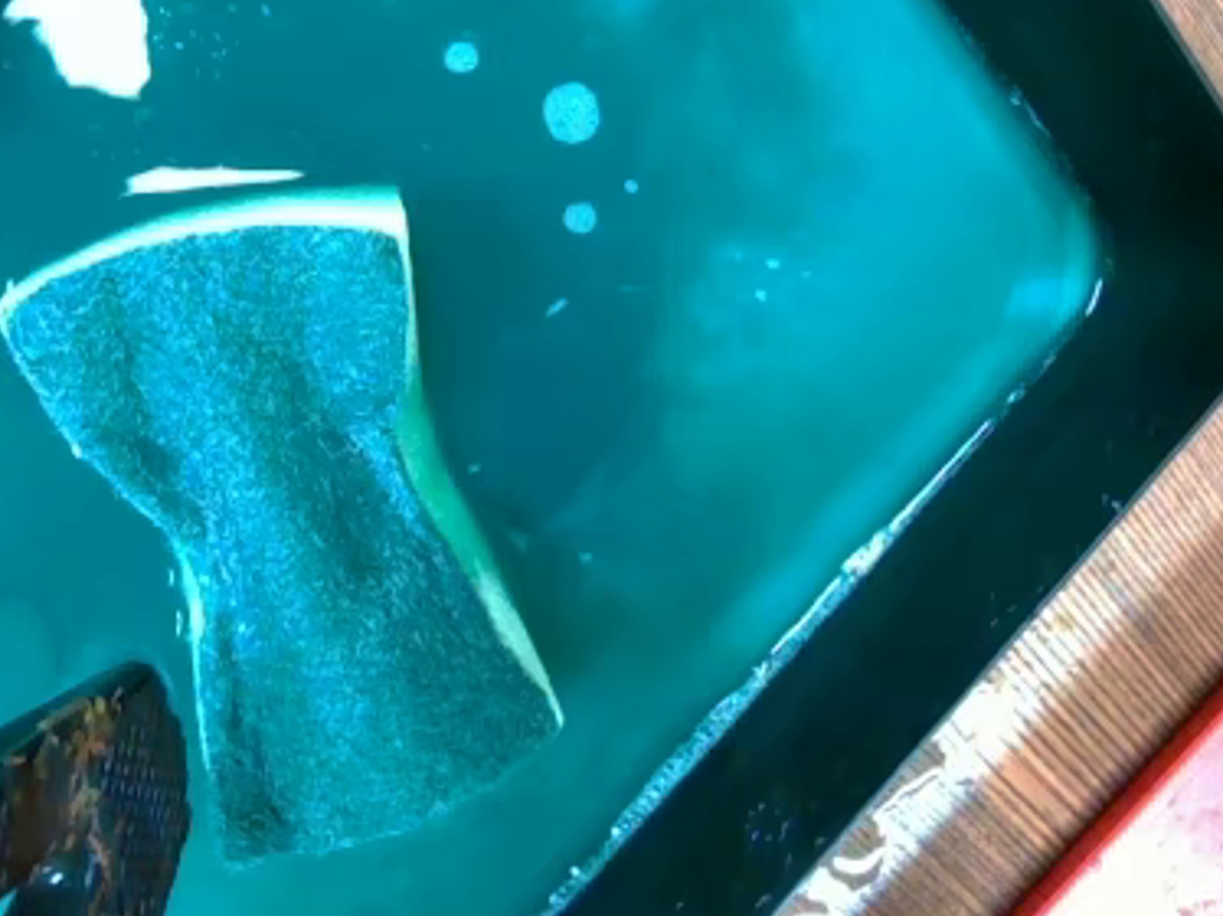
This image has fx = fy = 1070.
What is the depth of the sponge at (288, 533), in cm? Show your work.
True size ≈ 9.4 cm
Edge pixels: (183, 216), (388, 831)
Apparent size = sqrt((388 - 183)^2 + (831 - 216)^2) = 648 px
Depth = focal length * true size / apparent size = 1070 * 9.4 / 648 = 15.5 cm
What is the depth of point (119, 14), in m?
0.157
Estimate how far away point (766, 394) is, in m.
0.197
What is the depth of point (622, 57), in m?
0.182
